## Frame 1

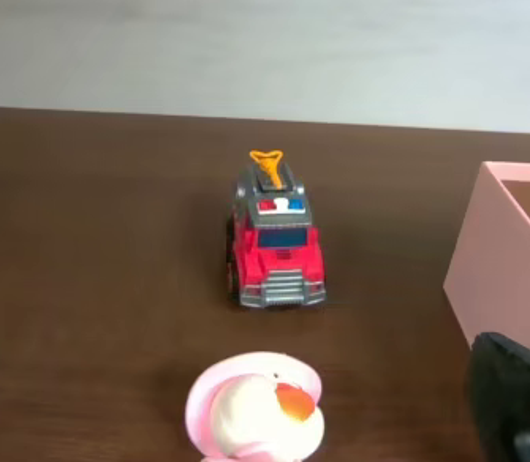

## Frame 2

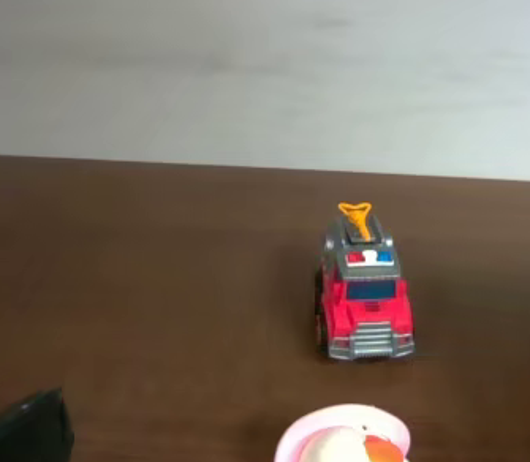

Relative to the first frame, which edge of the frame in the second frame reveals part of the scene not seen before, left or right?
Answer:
Left.
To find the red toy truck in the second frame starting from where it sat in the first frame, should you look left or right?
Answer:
Right.
